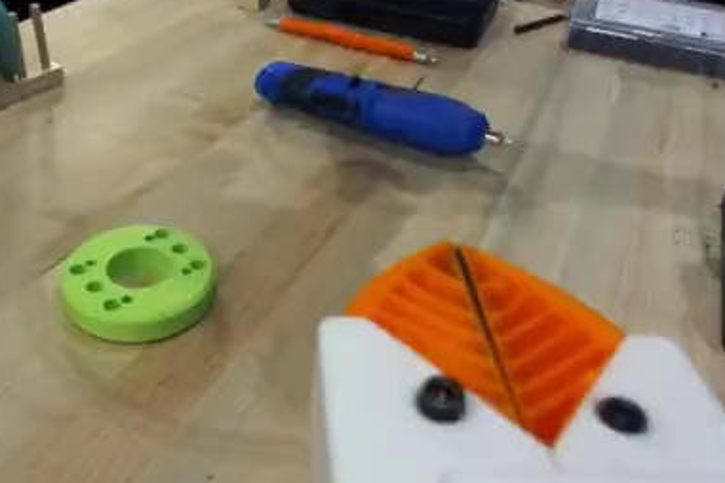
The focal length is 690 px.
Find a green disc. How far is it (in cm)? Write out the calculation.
Location: (136, 289)
Opposite edges: (61, 285), (212, 285)
Apparent size = 212 - 61 = 151 px
Real size ~ 8.5 cm
Depth = focal length * real size / apparent size = 690 * 8.5 / 151 = 38.8 cm
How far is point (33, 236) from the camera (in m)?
0.46
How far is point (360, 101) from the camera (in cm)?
57.5
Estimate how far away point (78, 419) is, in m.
0.34
